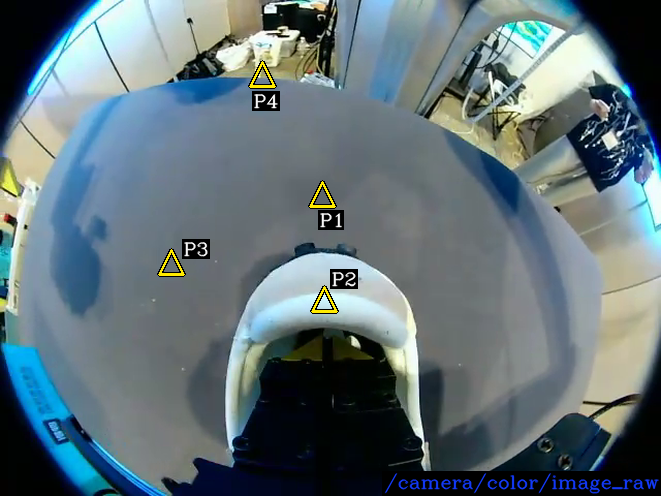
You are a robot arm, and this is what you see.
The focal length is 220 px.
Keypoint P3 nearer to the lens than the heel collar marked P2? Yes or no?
no
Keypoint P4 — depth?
around 50.9 inches
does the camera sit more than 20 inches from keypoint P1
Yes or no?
no
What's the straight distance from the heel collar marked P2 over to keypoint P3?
around 6.6 inches
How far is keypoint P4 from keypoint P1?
around 73.8 inches
